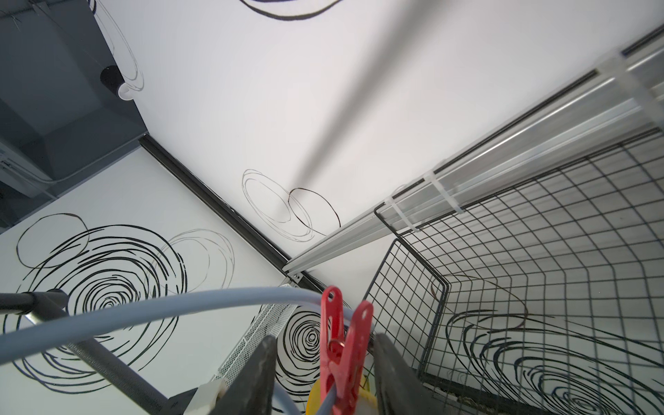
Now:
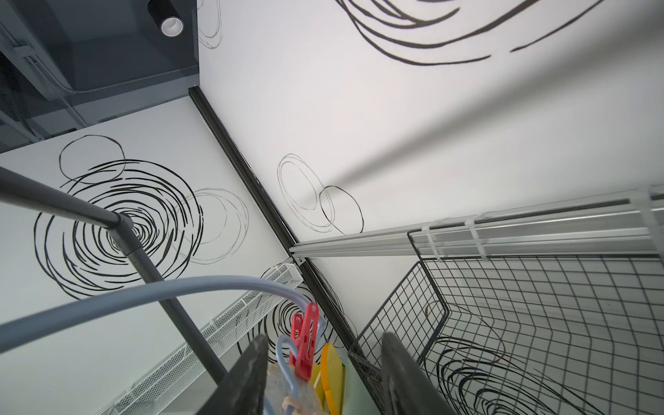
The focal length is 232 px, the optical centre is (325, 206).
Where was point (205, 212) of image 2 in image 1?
[185, 258]
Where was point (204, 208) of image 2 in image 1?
[183, 254]
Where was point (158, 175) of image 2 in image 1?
[127, 236]
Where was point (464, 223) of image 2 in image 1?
[423, 178]
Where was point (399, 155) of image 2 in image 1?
[339, 129]
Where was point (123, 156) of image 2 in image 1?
[86, 227]
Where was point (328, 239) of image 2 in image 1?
[313, 246]
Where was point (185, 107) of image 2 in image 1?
[140, 158]
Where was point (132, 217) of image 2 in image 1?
[106, 287]
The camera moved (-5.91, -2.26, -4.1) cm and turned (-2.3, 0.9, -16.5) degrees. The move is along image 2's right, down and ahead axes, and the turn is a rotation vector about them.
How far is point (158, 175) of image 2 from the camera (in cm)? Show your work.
In image 1: (127, 236)
Lens distortion: small
With the camera's turn undone = (127, 236) rotated by (2.3, -0.9, 16.5) degrees = (121, 168)
Disparity in x = 121 - 158 = -37 px
Pixels from centre = 121 - 325 = -204 px
Depth = (focal length * move right - pixels from centre * move ahead) / disparity = (232 * (-5.91) - (-204) * (-4.1)) / (-37) = (-1371.12 - 836.4) / (-37) = -2207.52 / (-37) = 59.7 cm
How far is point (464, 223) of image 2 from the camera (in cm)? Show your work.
In image 1: (423, 178)
Lens distortion: small
With the camera's turn undone = (423, 178) rotated by (2.3, -0.9, 16.5) degrees = (424, 197)
Disparity in x = 424 - 464 = -40 px
Pixels from centre = 424 - 325 = 99 px
Depth = (focal length * move right - pixels from centre * move ahead) / disparity = (232 * (-5.91) - 99 * (-4.1)) / (-40) = (-1371.12 - (-405.9)) / (-40) = -965.22 / (-40) = 24.1 cm
